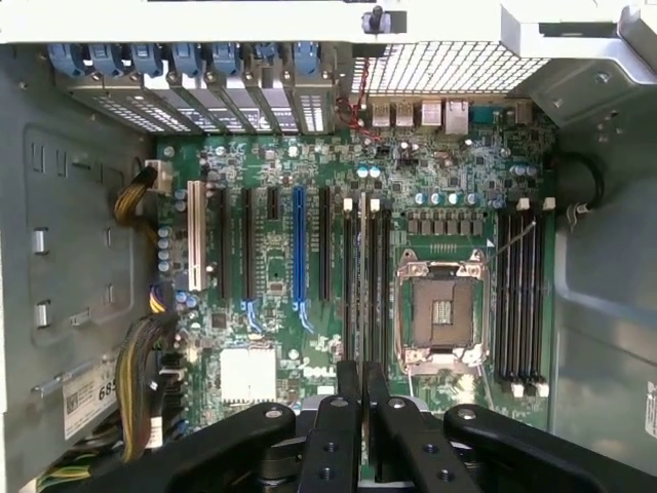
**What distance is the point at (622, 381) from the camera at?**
9.8 in.

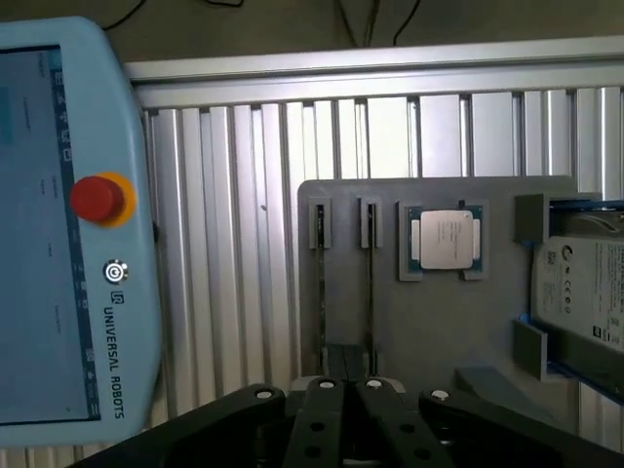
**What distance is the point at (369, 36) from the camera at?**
42.0 in.

